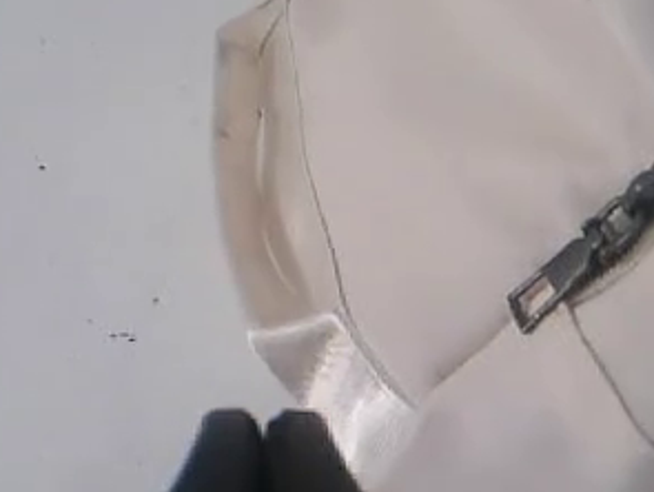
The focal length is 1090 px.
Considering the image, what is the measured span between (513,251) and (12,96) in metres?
0.270

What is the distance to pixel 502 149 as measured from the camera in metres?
0.247

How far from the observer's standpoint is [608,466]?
0.207 meters

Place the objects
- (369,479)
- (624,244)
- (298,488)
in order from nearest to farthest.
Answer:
(298,488) → (624,244) → (369,479)

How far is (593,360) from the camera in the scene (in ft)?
0.685

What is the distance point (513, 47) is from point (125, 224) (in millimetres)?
164

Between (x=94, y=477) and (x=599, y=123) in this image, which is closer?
(x=599, y=123)

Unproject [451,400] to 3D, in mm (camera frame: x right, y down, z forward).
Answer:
(27, 33, 240)

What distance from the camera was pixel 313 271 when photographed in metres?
0.290

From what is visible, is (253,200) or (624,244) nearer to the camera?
(624,244)

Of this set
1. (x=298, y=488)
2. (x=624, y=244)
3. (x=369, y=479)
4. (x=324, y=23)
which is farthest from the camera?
(x=324, y=23)

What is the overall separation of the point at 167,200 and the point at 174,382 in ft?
0.264

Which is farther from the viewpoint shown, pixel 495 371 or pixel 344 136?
pixel 344 136

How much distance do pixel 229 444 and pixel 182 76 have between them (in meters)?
0.333

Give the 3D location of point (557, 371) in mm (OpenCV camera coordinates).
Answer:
(44, 24, 216)

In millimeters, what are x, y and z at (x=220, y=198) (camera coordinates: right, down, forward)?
(-32, -14, 322)

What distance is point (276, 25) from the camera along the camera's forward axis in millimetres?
371

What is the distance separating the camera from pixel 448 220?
0.253 metres

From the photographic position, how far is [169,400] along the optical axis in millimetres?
310

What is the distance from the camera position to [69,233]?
14.52 inches

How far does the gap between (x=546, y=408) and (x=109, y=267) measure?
0.586 feet

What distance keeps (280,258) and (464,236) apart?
0.238 ft

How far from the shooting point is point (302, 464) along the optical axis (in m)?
0.102
